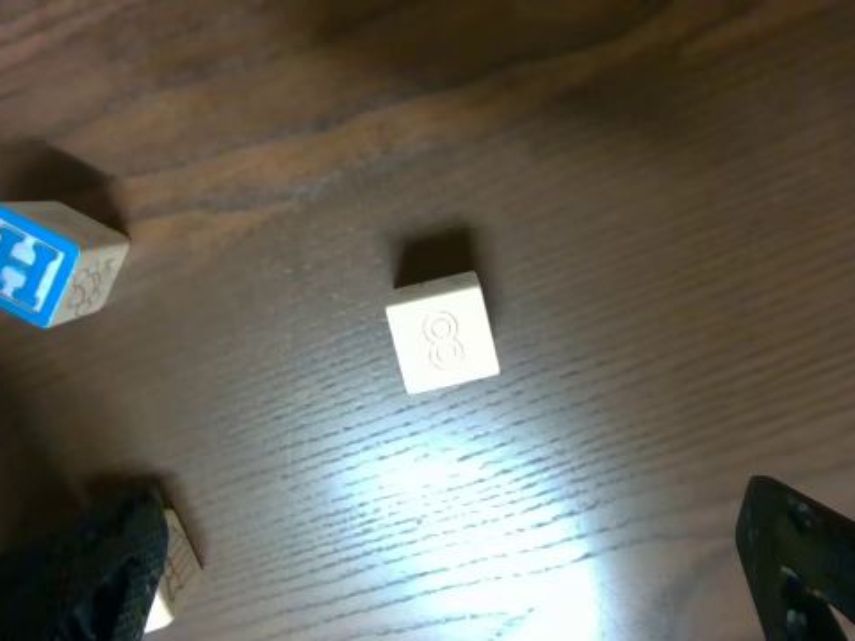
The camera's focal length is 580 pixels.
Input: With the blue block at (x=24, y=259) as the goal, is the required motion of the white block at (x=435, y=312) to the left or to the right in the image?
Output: left
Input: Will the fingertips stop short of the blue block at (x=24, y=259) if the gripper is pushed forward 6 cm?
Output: Yes.
